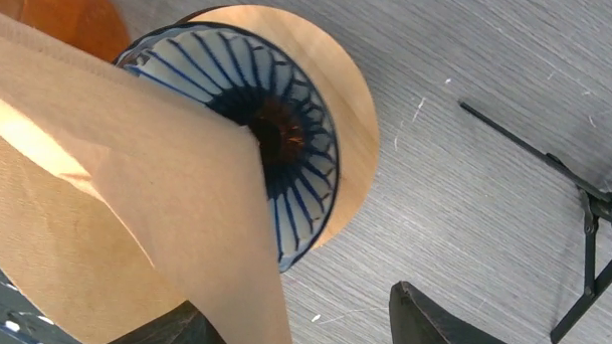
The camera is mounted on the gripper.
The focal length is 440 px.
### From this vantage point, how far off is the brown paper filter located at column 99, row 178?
About 0.101 m.

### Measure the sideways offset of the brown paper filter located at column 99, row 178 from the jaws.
Left by 0.049 m.

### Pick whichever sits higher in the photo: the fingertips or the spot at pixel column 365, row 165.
The spot at pixel column 365, row 165.

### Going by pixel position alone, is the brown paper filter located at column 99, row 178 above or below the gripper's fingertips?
Above.

